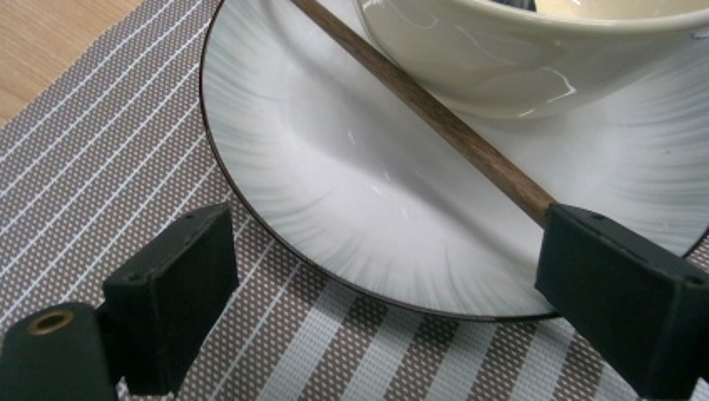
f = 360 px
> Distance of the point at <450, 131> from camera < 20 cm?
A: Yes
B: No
A
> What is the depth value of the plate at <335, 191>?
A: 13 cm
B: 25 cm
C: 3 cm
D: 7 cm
A
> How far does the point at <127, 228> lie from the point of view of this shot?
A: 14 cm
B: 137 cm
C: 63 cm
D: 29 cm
A
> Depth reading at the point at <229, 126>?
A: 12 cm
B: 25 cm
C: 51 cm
A
